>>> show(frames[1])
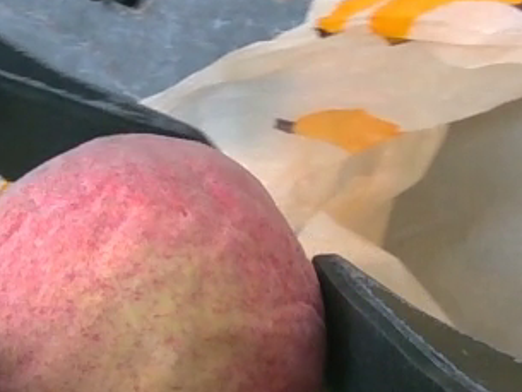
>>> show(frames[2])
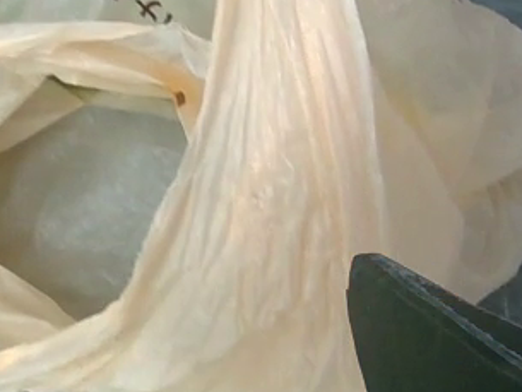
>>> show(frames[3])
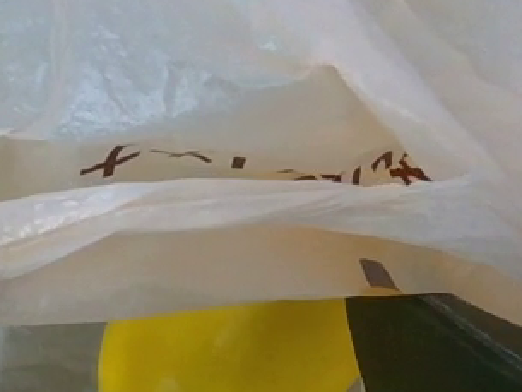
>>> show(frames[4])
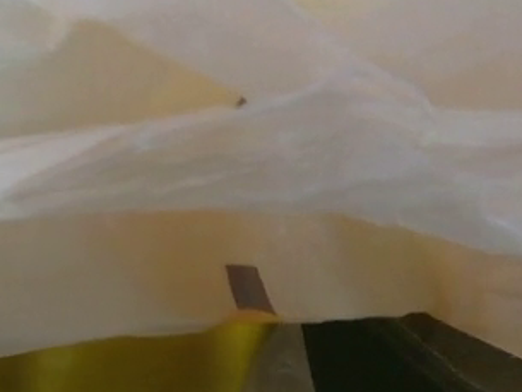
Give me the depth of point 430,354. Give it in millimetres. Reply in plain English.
97 mm.
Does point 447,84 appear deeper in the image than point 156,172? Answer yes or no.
Yes
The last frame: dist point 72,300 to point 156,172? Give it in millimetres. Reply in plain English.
About 30 mm.
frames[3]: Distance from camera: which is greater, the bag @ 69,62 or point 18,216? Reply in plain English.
That's the bag @ 69,62.
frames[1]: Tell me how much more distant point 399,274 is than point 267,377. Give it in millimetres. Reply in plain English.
Estimated 145 mm.
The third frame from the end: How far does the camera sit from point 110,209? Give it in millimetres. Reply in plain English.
I'd say 362 mm.
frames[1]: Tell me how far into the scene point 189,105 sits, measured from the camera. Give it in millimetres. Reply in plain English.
Somewhere near 255 mm.
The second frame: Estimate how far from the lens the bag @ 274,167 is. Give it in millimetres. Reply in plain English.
Somewhere near 176 mm.
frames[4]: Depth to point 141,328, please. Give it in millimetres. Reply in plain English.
Estimated at 119 mm.
